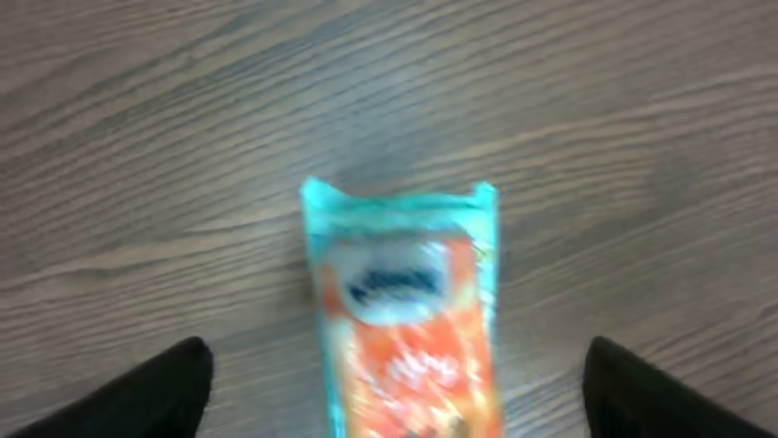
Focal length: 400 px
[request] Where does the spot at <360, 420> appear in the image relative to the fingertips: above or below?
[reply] below
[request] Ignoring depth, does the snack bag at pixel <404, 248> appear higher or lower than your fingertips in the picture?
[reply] higher
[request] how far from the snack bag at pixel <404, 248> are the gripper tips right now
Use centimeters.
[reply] 4.0
